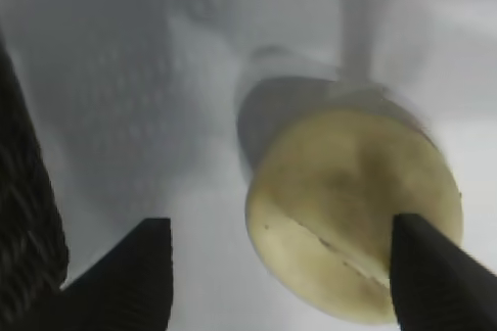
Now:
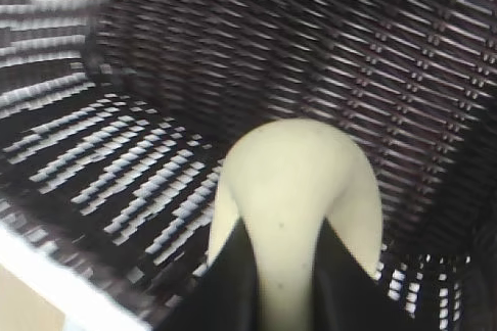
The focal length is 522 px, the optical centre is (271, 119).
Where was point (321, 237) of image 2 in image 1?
on the gripper
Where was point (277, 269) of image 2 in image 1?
moved
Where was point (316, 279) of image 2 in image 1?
on the gripper
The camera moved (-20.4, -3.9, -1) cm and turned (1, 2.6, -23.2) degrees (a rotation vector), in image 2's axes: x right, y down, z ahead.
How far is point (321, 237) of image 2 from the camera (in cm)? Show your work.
Same point in image 1: it moves with the camera, so can't triangulate
Depth ≈ 10.5 cm
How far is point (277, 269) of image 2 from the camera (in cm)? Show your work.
Same point in image 1: it moved, so can't triangulate
Depth ≈ 8.8 cm
